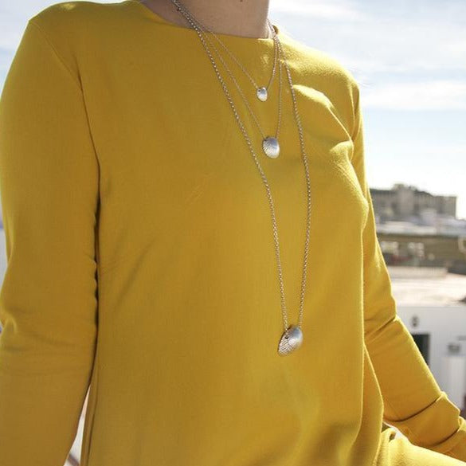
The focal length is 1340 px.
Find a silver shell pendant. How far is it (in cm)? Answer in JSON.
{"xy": [290, 340], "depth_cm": 147.7}
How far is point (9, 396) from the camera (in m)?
1.384
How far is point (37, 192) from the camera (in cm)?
138.8
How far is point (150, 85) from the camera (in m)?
1.463
